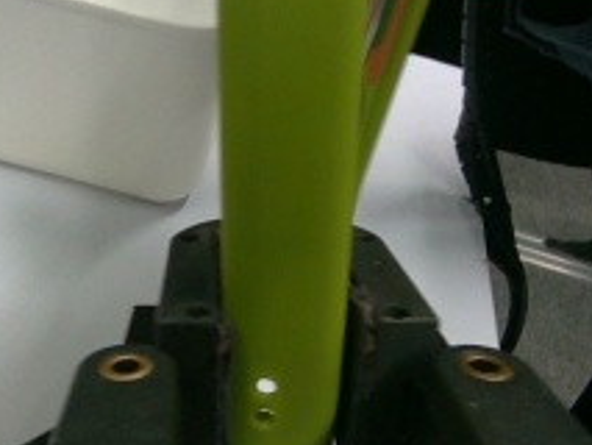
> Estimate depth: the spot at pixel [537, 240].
1.367 meters
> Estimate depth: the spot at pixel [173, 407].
0.065 meters
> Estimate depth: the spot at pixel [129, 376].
0.069 meters
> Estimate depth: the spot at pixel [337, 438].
0.088 meters
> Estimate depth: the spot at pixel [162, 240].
0.268 meters
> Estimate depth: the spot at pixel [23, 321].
0.219 meters
